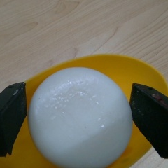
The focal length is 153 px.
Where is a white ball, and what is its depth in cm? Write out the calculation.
Position in the image: (79, 117)
Opposite edges: (29, 117), (131, 117)
Apparent size = 131 - 29 = 102 px
Physical size ≈ 5.1 cm
Depth = focal length × physical size / apparent size = 153 × 5.1 / 102 = 7.6 cm
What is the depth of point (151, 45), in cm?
18.8
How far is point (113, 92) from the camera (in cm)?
7.8
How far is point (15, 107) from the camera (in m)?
0.078
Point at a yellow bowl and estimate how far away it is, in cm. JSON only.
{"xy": [145, 73], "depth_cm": 9.6}
